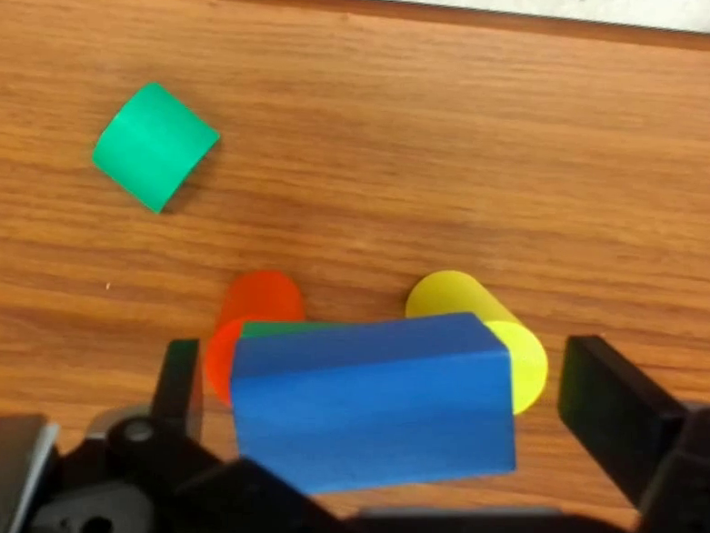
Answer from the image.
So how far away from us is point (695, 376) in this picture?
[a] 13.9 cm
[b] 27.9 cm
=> [b] 27.9 cm
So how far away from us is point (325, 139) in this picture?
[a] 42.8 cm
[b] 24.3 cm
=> [b] 24.3 cm
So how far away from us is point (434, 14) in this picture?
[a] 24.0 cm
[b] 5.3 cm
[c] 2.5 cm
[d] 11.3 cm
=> [a] 24.0 cm
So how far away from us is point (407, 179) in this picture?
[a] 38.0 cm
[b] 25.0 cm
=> [b] 25.0 cm
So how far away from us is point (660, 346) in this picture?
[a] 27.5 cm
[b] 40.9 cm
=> [a] 27.5 cm
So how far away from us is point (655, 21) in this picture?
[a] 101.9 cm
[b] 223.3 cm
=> [a] 101.9 cm
